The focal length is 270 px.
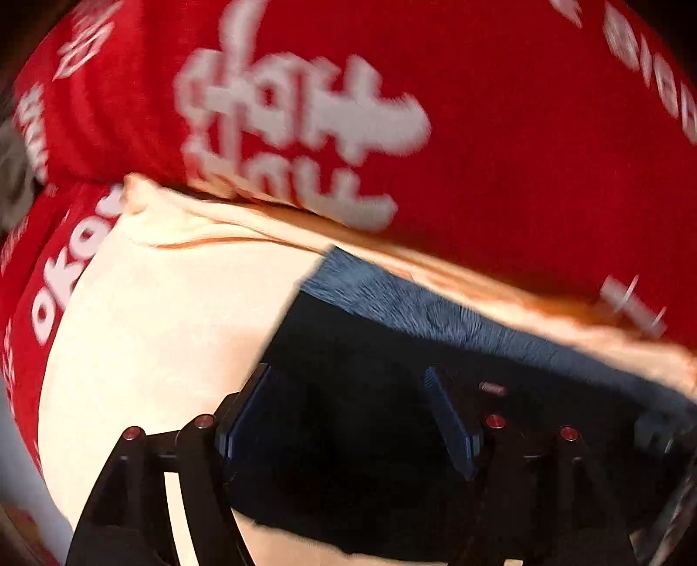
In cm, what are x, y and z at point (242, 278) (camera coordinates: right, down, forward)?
(-8.2, -1.4, 19.3)

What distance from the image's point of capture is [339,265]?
0.576 feet

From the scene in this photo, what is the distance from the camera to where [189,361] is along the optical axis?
0.535 ft

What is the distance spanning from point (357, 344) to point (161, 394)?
0.148 m

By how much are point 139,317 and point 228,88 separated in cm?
19.0

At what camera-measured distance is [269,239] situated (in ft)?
0.677

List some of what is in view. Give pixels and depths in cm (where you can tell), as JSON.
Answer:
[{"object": "dark blue-grey pants", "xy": [392, 348]}, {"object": "cream sheet", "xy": [165, 314], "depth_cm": 17.8}]

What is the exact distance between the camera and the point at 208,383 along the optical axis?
0.157 metres

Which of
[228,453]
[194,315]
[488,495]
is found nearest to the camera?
[488,495]

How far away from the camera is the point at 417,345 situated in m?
0.162

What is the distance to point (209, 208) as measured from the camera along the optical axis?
212mm

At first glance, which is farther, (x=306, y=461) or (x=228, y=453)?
(x=306, y=461)

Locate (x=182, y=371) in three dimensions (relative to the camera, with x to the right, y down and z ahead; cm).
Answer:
(-12.0, 5.3, 15.9)

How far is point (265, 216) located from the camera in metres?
0.197

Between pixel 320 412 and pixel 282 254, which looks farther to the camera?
pixel 282 254

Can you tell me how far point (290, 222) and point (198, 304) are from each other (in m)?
0.095

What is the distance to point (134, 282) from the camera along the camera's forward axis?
0.624 feet

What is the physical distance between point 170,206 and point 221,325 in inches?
6.09
